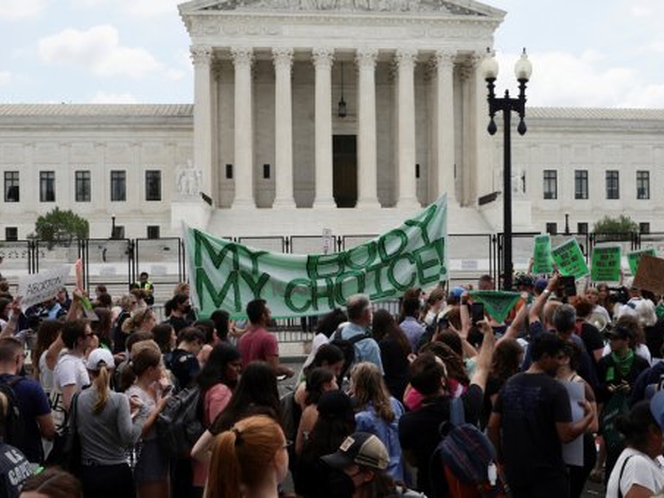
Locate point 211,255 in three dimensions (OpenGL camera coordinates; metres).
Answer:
(-1.65, -0.09, -14.53)

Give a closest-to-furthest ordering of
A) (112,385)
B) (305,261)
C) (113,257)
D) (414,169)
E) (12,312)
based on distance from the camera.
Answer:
1. (112,385)
2. (12,312)
3. (305,261)
4. (113,257)
5. (414,169)

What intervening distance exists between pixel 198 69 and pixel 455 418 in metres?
54.4

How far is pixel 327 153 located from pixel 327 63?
5.05m

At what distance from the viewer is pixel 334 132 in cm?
6475

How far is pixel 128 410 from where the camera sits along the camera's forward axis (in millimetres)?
7483

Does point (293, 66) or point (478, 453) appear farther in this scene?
point (293, 66)

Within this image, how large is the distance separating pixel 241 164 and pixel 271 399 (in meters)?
53.8

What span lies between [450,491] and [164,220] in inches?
2553

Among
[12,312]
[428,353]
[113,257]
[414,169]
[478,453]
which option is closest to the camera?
[478,453]

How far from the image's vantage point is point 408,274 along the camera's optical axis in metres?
15.1

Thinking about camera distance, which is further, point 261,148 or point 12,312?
point 261,148

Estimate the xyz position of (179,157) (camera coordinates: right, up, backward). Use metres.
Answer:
(-10.10, 6.08, -70.16)

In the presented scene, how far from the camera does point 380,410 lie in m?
6.88

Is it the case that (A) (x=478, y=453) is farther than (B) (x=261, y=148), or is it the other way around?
(B) (x=261, y=148)

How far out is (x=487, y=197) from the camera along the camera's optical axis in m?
58.9

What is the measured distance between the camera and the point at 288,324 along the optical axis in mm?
26578

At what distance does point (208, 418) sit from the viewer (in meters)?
7.54

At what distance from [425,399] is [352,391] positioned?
0.50 m

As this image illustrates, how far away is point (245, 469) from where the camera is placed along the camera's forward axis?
4.35 metres

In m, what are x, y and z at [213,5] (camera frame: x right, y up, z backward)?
(-6.62, 13.63, -58.96)

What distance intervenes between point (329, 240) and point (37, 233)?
38203mm

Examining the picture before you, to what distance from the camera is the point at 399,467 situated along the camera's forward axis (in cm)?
722
